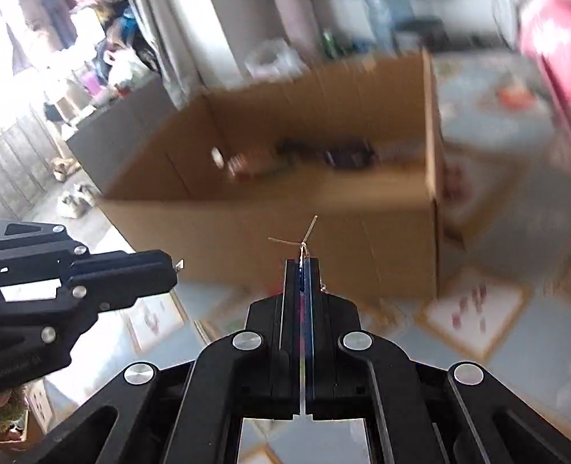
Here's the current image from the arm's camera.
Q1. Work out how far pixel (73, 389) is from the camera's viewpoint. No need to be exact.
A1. around 12in

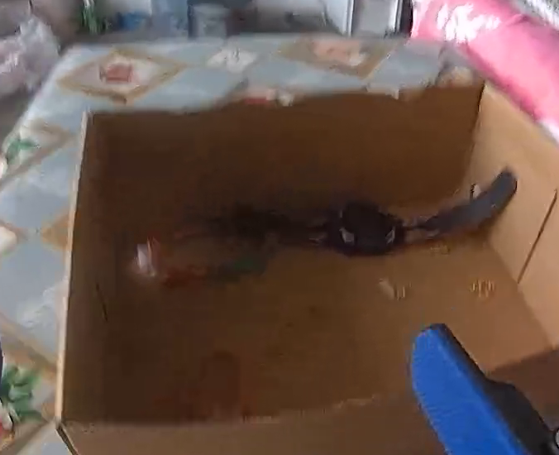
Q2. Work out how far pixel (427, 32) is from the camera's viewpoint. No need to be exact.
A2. around 35in

